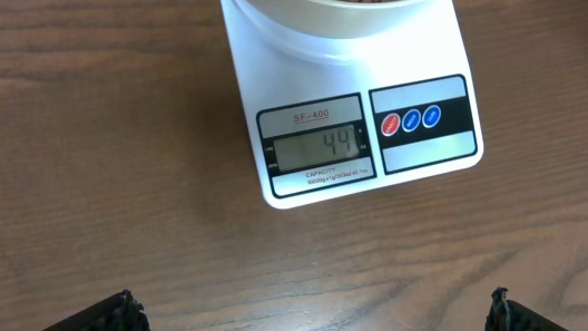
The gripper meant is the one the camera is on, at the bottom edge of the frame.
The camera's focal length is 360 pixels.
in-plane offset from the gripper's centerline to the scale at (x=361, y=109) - 3 centimeters to the right and 2 centimeters up
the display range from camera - 23 centimeters
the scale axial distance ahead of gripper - 16 centimeters
